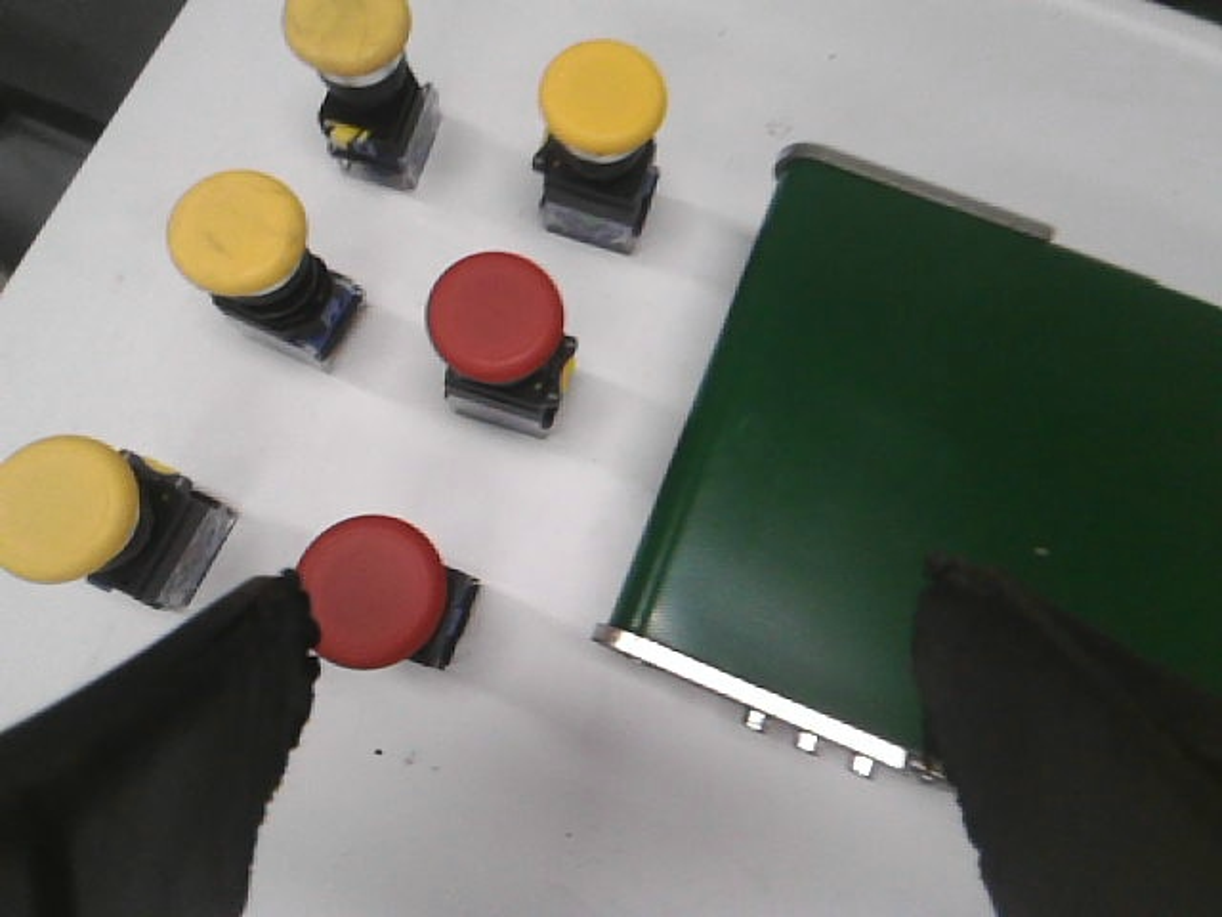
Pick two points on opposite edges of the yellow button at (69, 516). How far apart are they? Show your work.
Physical span ≈ 3.7 cm
Edges: (69, 436), (69, 579)
Span in pixels = 579 - 436 = 143 px
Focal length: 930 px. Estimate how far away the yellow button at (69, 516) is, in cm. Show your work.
Distance = focal length * physical span / span in pixels = 930 * 3.7 / 143 = 24.1 cm
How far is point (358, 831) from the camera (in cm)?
28.9
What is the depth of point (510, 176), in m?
0.351
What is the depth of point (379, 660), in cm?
23.1
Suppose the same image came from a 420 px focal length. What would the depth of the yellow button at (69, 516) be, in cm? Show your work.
Distance = focal length * physical span / span in pixels = 420 * 3.7 / 143 = 10.9 cm
